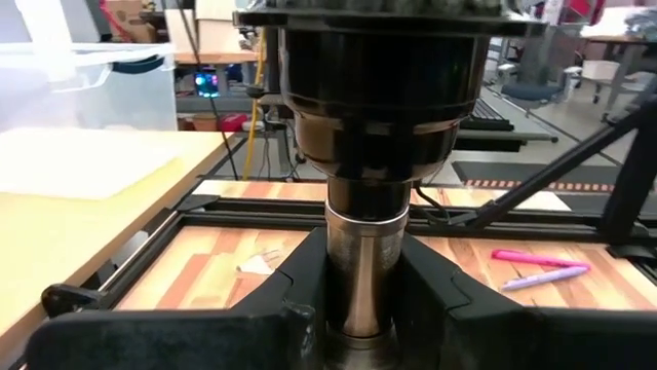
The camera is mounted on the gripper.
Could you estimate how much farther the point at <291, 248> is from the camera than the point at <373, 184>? Depth difference is 41.9 cm.
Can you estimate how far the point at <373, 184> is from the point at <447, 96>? They're about 2.3 cm apart.
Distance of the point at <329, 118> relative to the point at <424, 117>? About 1.8 cm, straight-line.
